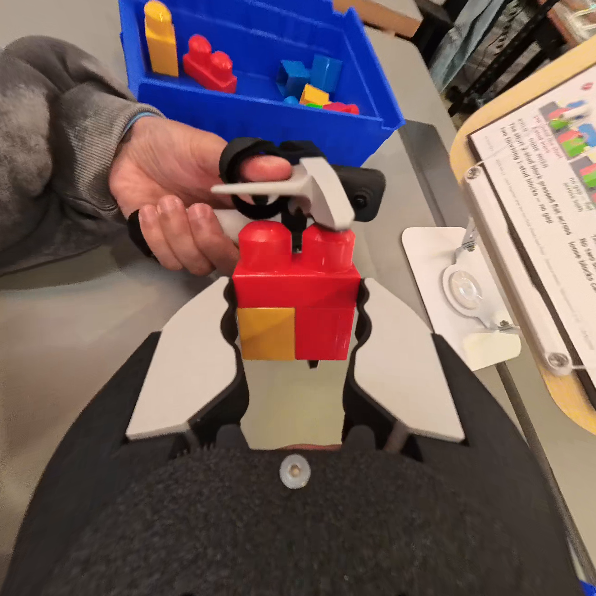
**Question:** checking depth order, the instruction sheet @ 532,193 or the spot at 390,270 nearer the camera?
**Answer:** instruction sheet @ 532,193

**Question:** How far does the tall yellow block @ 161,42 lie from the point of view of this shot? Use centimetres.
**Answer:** 29.5

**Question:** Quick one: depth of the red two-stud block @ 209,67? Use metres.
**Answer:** 0.324

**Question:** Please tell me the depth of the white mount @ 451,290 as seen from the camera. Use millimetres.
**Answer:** 373

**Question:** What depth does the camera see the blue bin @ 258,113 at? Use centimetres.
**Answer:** 24.4

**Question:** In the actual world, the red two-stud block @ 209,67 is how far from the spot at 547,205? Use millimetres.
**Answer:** 416

